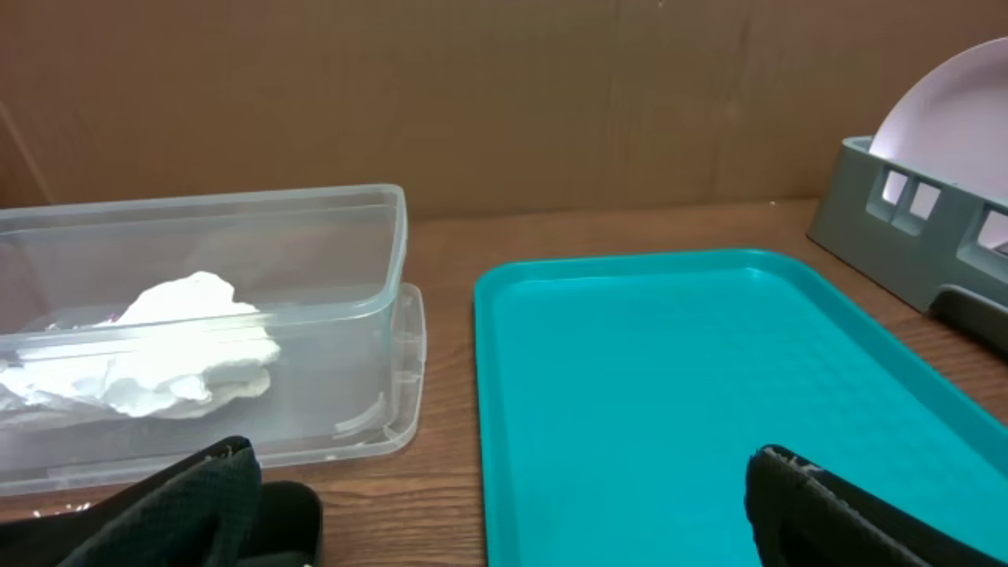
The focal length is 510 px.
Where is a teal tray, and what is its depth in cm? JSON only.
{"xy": [709, 394], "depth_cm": 34.6}
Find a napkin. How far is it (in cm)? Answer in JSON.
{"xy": [150, 347], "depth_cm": 25.9}
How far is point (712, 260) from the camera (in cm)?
48.7
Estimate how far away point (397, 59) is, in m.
0.520
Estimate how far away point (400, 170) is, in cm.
58.3
